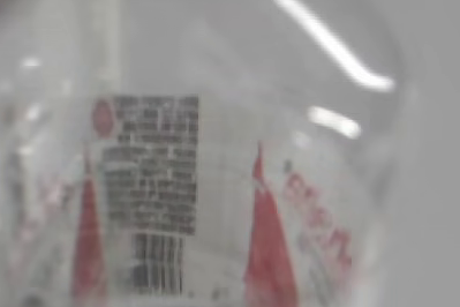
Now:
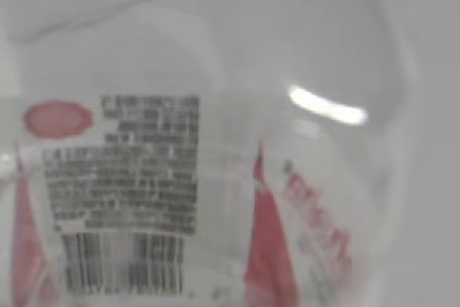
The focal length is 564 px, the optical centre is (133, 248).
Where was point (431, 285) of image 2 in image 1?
out of view
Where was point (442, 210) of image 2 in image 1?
[424, 285]
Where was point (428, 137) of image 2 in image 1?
[435, 213]
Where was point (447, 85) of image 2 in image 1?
out of view
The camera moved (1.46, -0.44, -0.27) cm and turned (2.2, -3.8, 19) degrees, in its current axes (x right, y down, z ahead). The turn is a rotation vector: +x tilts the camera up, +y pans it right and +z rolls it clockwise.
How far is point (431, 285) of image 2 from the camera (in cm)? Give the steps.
Same point in image 1: out of view, so can't triangulate
Depth by eye ~ 28.4 cm
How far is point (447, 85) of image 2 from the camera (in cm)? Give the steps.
Same point in image 1: out of view, so can't triangulate
Depth by eye ~ 30.7 cm
